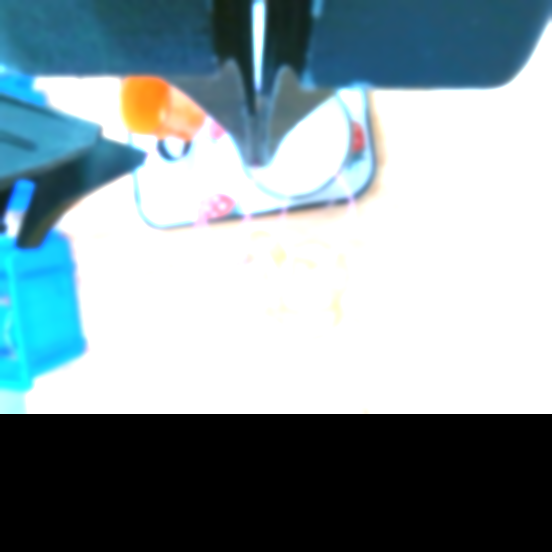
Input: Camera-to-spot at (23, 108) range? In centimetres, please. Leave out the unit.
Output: 19.4
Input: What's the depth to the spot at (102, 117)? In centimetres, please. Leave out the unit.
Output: 59.8
